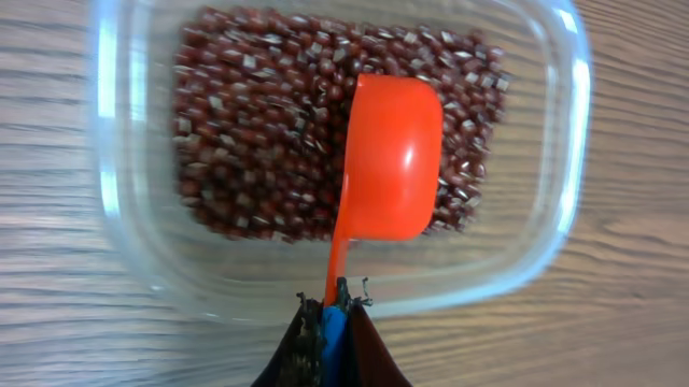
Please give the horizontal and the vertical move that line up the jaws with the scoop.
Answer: right by 1.7 centimeters; up by 4.6 centimeters
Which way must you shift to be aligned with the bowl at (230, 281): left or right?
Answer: left
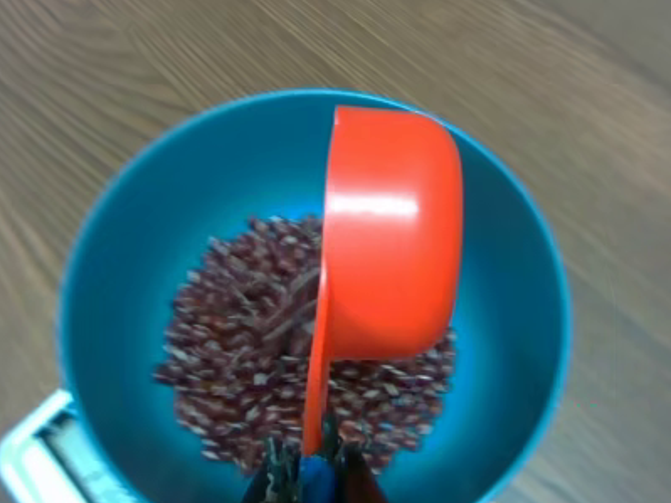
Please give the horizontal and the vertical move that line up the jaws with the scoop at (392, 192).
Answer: right by 1.3 centimeters; up by 4.0 centimeters
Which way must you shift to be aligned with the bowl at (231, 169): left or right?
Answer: left
